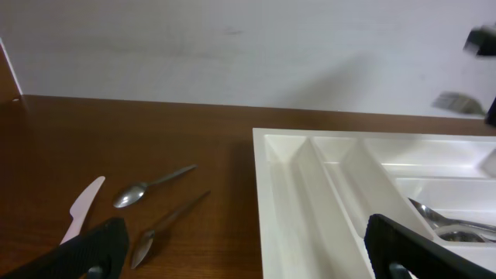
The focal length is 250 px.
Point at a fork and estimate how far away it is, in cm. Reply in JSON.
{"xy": [453, 101], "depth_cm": 61.1}
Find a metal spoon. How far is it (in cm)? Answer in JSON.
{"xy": [128, 197], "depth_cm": 32.3}
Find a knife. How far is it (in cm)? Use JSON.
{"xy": [80, 208], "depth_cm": 31.5}
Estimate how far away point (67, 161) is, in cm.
39.6
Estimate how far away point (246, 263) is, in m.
0.266
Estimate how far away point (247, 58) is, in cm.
56.1
